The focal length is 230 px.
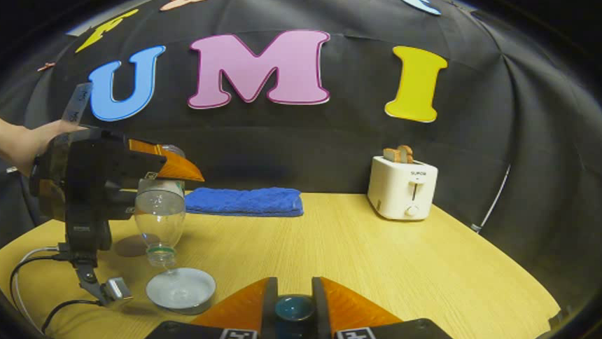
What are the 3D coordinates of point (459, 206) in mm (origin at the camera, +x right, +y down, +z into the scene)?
(599, 131, 678)

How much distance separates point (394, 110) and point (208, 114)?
542 mm

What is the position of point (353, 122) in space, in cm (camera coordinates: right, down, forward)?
(15.0, -15.6, 62.6)

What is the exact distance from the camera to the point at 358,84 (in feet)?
1.916

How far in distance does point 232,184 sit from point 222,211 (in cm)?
16.3

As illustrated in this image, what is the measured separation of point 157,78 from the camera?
55.1 centimetres

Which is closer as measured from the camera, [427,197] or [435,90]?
[427,197]

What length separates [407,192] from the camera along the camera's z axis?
1.584ft

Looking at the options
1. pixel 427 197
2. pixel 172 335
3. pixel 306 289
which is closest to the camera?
pixel 172 335

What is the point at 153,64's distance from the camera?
1.756 feet

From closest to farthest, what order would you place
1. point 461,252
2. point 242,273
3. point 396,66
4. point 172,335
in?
point 172,335 → point 242,273 → point 461,252 → point 396,66

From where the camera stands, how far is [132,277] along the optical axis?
0.796ft

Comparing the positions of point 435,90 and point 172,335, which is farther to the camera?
point 435,90

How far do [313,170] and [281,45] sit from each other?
44.4cm

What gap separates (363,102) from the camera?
0.602 metres

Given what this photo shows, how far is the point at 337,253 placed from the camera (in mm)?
373

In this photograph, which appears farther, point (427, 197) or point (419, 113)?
point (419, 113)

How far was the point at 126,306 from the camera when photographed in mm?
173

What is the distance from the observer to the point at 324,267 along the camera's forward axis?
12.91 inches

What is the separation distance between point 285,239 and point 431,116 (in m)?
0.588

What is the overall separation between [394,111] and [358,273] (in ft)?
1.695

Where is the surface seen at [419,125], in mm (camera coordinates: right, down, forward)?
(363, -164, 612)

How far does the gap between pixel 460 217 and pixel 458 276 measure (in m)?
0.548
